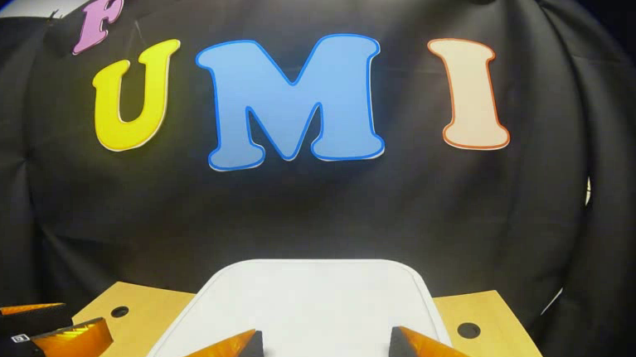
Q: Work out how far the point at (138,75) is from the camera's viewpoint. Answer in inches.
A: 18.4 in.
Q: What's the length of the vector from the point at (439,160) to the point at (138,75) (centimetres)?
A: 69.6 cm.
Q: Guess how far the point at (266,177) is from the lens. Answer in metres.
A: 0.491 m.
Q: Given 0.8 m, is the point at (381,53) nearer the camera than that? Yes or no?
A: Yes.
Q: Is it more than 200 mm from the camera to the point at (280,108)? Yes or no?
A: Yes.
